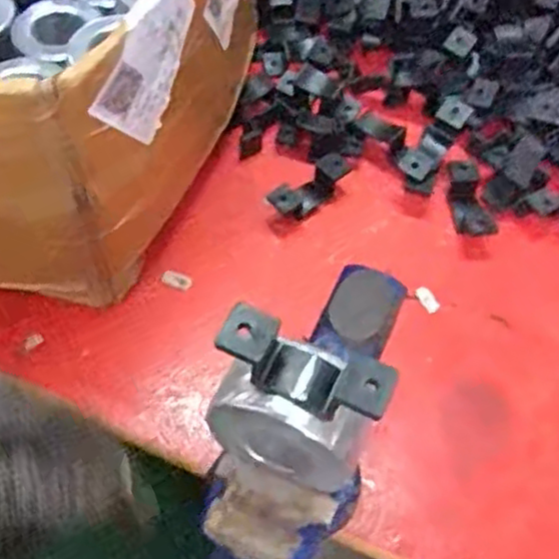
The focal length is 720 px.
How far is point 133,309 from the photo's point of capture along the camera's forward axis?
0.458m

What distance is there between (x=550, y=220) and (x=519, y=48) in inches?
5.19

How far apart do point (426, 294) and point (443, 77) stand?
0.182 meters

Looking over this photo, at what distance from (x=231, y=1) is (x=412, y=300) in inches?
8.69

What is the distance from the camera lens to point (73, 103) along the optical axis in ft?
1.086

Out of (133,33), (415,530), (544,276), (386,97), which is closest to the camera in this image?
(133,33)

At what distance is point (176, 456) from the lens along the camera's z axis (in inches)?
15.98

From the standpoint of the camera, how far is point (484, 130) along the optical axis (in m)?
0.534

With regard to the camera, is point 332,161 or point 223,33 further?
point 332,161

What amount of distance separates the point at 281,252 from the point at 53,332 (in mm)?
157

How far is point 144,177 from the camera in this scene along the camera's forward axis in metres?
0.409

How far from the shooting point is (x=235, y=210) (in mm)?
505

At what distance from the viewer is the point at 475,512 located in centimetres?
40.1

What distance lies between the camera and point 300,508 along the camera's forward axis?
29.6 centimetres

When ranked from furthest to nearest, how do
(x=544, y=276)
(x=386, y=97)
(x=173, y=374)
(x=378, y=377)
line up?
(x=386, y=97) > (x=544, y=276) > (x=173, y=374) > (x=378, y=377)

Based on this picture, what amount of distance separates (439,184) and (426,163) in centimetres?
2.6

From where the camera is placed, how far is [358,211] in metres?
0.513

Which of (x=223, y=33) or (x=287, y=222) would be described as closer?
(x=223, y=33)

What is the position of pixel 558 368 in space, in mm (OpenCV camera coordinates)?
(173, 55, 451)

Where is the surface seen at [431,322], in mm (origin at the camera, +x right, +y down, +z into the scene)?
(97, 28, 464)

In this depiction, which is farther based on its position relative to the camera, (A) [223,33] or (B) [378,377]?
(A) [223,33]

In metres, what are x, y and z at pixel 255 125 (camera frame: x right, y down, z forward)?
(-0.018, -0.116, 0.547)
